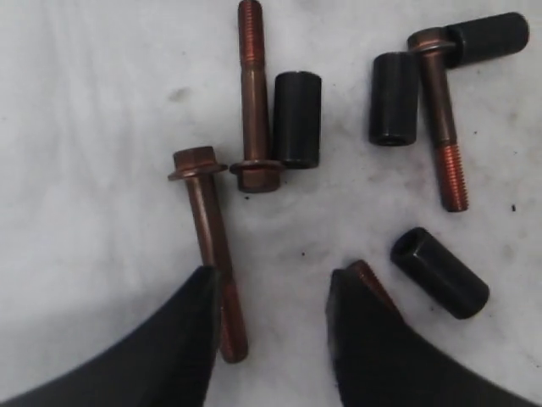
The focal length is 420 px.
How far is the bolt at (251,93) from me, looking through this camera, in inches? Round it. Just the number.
6

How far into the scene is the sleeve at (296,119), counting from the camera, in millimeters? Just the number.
154

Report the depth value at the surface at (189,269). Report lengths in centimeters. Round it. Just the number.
15

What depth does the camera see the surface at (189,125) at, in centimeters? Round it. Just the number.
16

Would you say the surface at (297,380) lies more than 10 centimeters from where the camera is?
yes

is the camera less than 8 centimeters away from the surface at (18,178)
no

